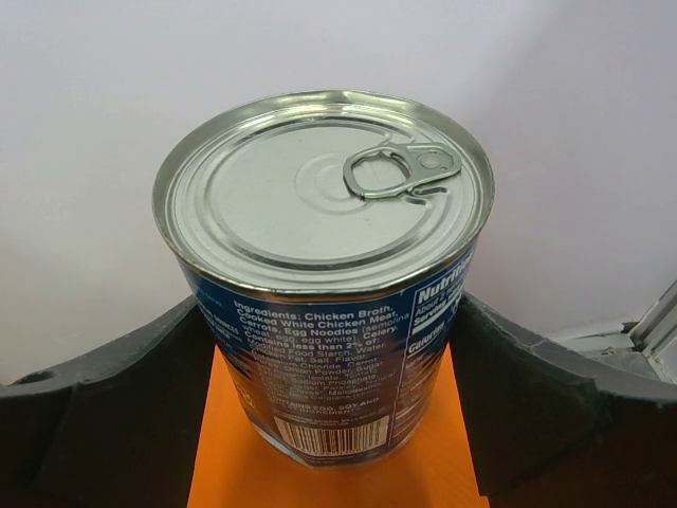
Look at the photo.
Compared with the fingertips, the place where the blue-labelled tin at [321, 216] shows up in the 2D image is higher.
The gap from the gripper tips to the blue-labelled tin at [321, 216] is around 2.4 in.
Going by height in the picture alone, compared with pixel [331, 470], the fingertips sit higher.
